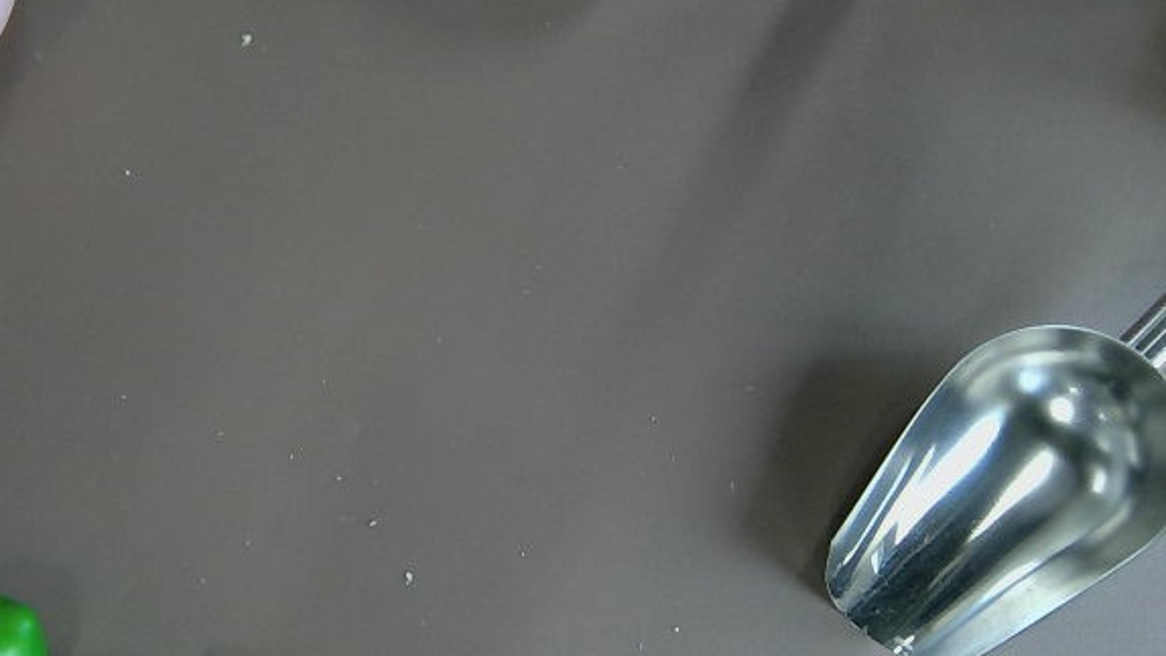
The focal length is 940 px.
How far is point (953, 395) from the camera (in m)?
0.367
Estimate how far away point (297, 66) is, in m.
0.434
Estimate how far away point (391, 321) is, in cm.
41.3
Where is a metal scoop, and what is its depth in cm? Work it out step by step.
Location: (1018, 488)
Opposite edges: (949, 374), (1088, 586)
Span in pixels = sqrt((1088 - 949)**2 + (586 - 374)**2) = 254 px
Physical span ~ 9.6 cm
Distance = focal length * physical span / span in pixels = 940 * 9.6 / 254 = 35.5 cm
